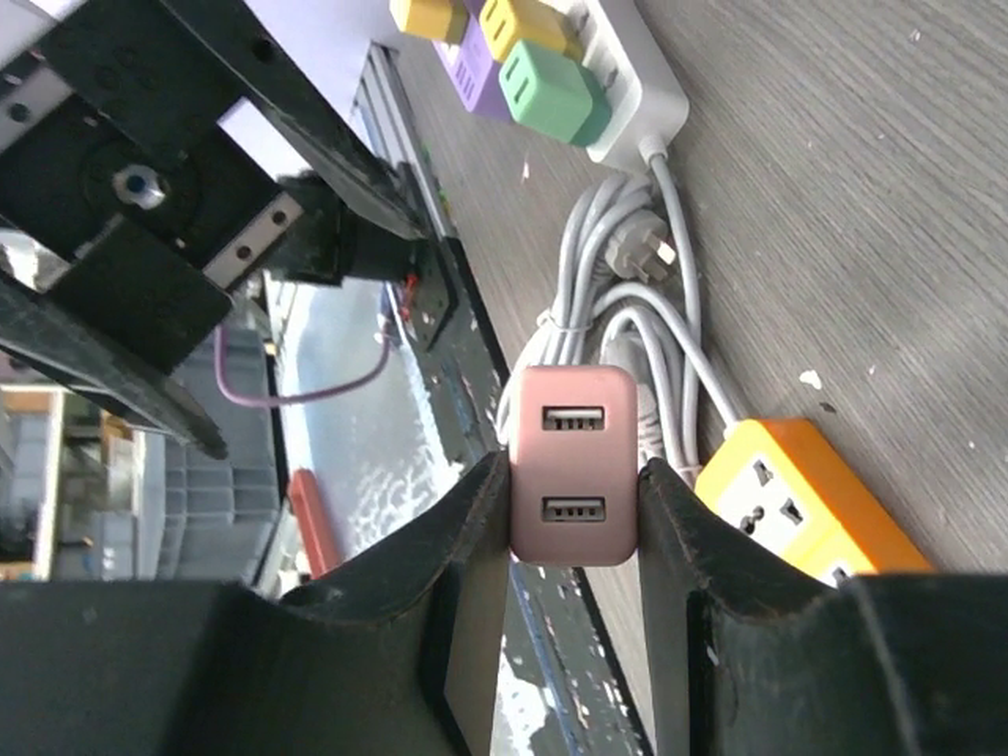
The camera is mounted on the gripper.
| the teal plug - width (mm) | 59 |
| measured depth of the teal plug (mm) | 319 |
